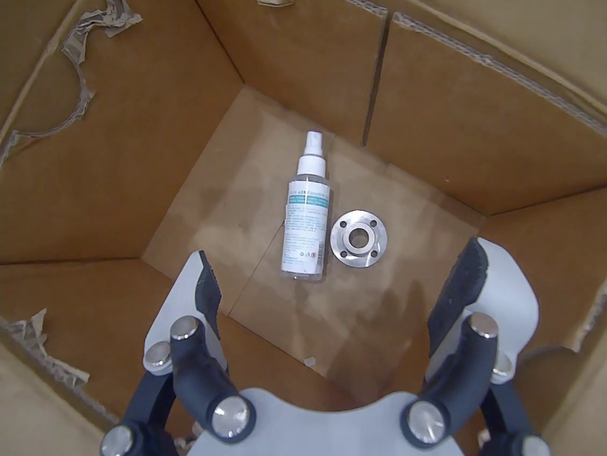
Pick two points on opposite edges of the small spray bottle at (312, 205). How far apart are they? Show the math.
True span ≈ 4.0 cm
Edge pixels: (286, 203), (330, 207)
Apparent span = √((330 - 286)² + (207 - 203)²) = 44 px
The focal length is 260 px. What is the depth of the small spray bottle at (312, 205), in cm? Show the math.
Distance = focal length · true span / apparent span = 260 · 4.0 / 44 = 23.6 cm
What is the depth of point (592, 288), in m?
0.108
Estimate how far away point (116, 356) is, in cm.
14.8
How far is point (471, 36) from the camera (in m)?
0.103
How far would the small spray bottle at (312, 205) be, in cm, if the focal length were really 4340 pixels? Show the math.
Distance = focal length · true span / apparent span = 4340 · 4.0 / 44 = 394.5 cm
